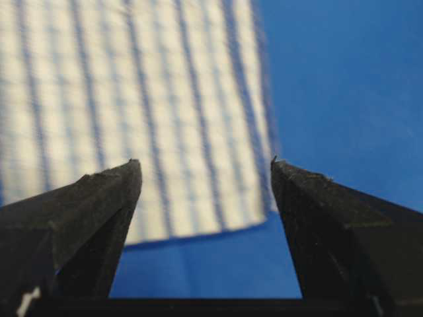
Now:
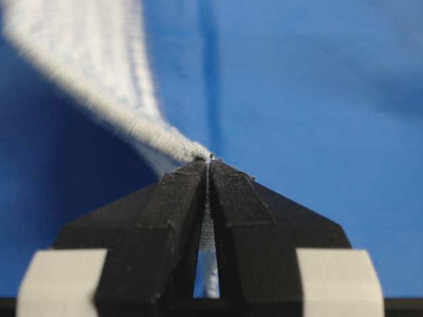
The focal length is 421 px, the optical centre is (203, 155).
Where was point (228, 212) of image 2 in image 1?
on the gripper
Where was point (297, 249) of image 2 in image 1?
on the gripper
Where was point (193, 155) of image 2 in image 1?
moved
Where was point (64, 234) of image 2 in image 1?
on the gripper
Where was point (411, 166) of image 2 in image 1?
out of view
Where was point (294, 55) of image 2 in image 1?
out of view
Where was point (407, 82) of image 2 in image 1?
out of view
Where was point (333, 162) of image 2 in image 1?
out of view
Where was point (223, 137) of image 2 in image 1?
out of view
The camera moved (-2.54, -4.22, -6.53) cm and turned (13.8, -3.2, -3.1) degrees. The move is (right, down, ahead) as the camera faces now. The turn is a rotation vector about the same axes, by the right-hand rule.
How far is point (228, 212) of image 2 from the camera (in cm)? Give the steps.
Match in image 1: it moves with the camera, so can't triangulate
Estimated depth ≈ 10.2 cm
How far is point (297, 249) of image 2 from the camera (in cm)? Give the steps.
Match in image 1: it moves with the camera, so can't triangulate
Estimated depth ≈ 8.3 cm
